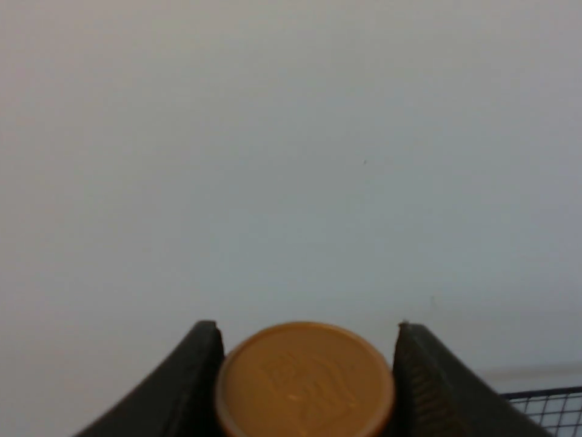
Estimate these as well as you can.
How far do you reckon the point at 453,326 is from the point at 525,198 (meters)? 0.127m
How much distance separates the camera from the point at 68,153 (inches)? 14.3in
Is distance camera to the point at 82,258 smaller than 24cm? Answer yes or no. no
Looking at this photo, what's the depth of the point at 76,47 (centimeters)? 33.0cm
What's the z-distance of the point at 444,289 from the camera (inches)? 17.4in
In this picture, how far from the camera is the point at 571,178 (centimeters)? 39.7cm
